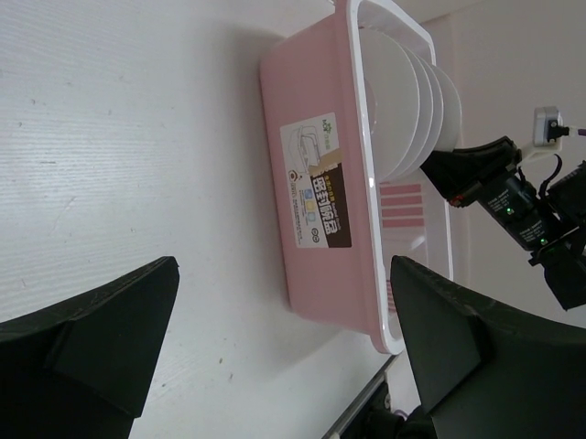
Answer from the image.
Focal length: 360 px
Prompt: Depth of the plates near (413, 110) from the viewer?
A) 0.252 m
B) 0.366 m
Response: B

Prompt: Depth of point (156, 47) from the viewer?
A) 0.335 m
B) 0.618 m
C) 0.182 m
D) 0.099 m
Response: A

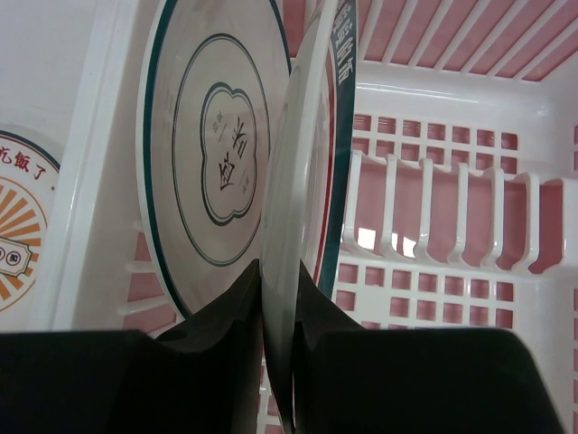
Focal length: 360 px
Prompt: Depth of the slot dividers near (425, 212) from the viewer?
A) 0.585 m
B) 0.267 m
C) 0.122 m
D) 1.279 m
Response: B

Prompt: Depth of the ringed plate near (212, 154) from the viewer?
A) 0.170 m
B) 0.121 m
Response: A

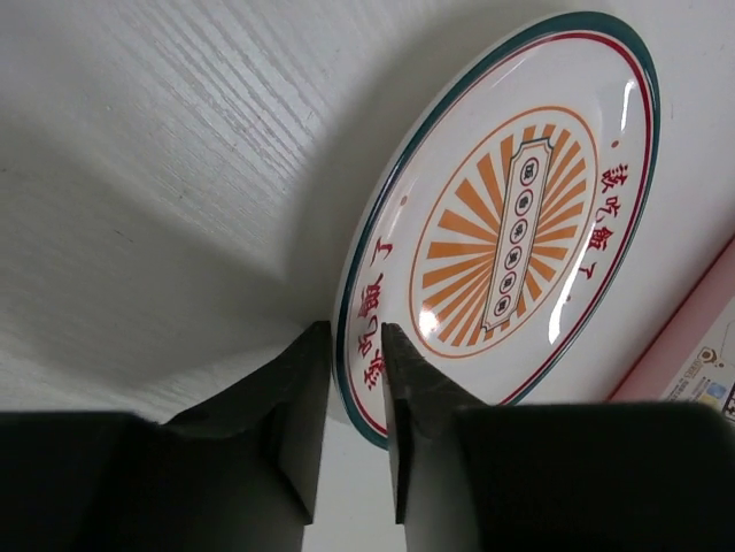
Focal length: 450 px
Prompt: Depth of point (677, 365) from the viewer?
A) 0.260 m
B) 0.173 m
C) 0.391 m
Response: C

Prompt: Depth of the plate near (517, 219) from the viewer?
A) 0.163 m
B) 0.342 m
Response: A

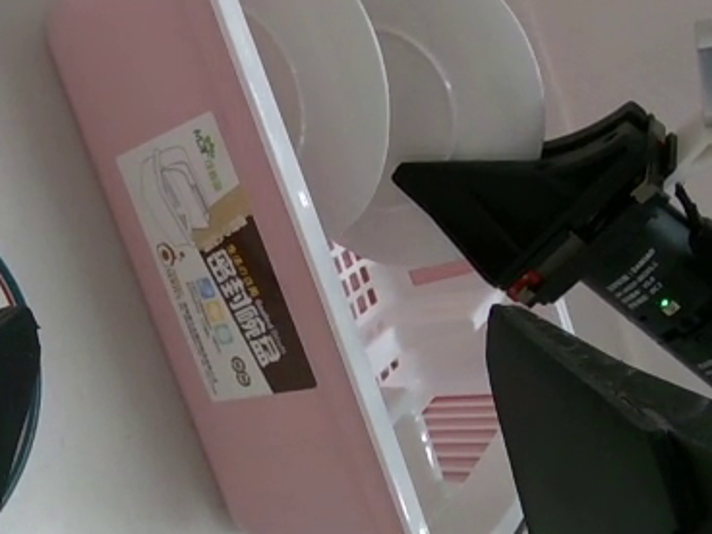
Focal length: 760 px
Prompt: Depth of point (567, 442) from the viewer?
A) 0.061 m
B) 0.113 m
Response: B

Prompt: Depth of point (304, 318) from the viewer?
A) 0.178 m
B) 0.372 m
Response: B

